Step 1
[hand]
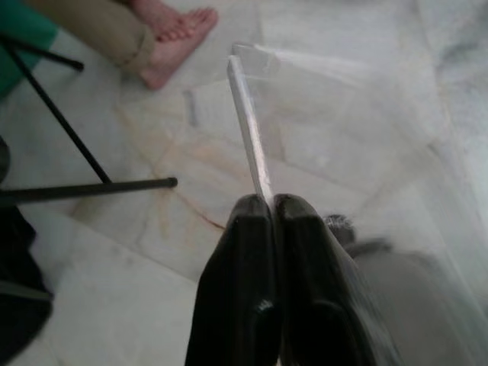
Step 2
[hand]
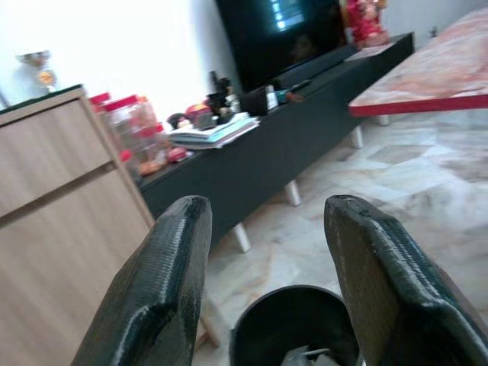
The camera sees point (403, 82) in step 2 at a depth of 0.540m.
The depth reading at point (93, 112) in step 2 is 0.683m.
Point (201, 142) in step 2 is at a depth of 1.080m.
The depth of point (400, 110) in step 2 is 0.468m.
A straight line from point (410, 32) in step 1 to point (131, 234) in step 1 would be 0.754m long.
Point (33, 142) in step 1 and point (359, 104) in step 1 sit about 0.830m from each other.
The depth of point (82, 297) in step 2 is 0.715m.
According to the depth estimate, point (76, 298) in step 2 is 0.706m from the camera.
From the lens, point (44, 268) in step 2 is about 0.656m away.
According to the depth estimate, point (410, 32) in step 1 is 0.645m from the camera.
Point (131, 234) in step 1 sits 0.728m from the camera.
